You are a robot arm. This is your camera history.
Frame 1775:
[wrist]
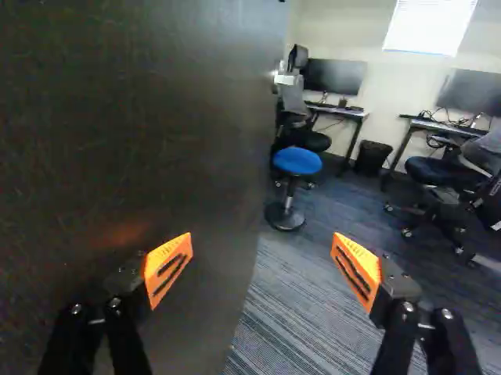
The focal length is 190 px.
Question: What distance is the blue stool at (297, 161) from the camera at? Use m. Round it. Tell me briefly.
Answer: About 1.2m from the camera.

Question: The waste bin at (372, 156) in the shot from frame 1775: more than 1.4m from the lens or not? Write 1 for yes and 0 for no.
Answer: 1

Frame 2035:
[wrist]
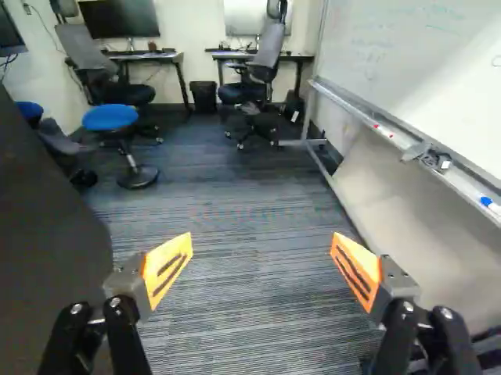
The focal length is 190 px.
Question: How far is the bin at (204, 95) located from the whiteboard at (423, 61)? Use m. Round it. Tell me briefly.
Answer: Roughly 2.6m.

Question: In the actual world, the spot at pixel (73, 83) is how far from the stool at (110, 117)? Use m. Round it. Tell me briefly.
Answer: Approximately 1.6m.

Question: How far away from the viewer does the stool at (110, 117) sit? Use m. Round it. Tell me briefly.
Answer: 1.2m.

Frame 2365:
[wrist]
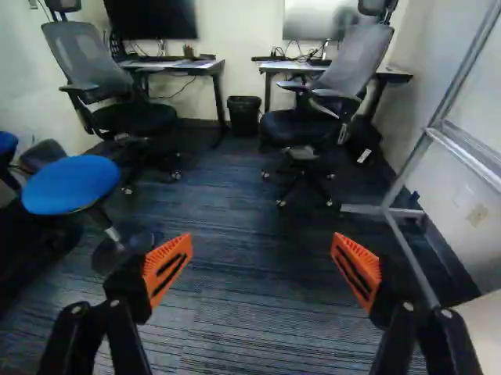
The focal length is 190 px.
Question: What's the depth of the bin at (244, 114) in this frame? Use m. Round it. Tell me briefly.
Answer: The bin at (244, 114) sits about 2.1m away.

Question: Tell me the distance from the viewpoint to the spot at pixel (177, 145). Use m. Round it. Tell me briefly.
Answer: Its depth is about 2.0m.

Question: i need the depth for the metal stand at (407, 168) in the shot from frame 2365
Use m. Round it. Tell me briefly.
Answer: That's 1.0m.

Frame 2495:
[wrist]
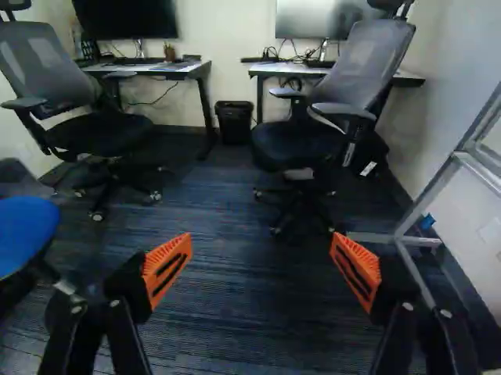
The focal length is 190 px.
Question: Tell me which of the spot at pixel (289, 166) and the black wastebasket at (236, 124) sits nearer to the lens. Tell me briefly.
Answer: That would be the spot at pixel (289, 166).

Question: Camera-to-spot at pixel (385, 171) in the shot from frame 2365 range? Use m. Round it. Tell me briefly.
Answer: Around 1.7m.

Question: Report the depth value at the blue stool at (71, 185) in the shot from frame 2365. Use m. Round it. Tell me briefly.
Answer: Close to 0.7m.

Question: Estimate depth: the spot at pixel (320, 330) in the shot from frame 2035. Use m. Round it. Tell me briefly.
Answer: 0.8m, roughly.

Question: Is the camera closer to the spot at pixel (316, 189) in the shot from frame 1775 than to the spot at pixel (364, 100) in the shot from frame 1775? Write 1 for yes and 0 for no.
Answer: 1

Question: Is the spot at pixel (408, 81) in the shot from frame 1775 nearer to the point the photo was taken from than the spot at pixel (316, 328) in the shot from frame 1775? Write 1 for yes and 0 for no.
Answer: 0

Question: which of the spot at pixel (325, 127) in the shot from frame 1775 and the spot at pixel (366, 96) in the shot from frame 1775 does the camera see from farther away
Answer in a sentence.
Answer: The spot at pixel (325, 127) in the shot from frame 1775 is further.

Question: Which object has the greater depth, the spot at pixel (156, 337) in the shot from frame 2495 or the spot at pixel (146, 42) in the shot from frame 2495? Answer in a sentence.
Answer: The spot at pixel (146, 42) in the shot from frame 2495 is deeper.

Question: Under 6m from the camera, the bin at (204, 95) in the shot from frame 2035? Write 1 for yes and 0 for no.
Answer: 1

